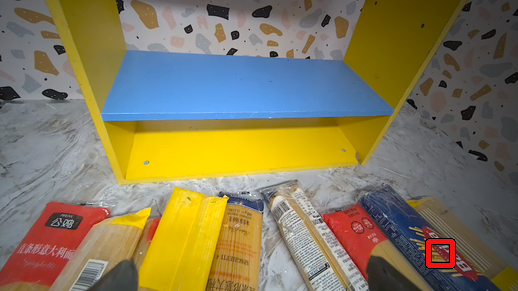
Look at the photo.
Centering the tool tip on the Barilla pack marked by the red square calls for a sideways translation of 287 mm right.
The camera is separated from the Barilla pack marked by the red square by 346 mm.
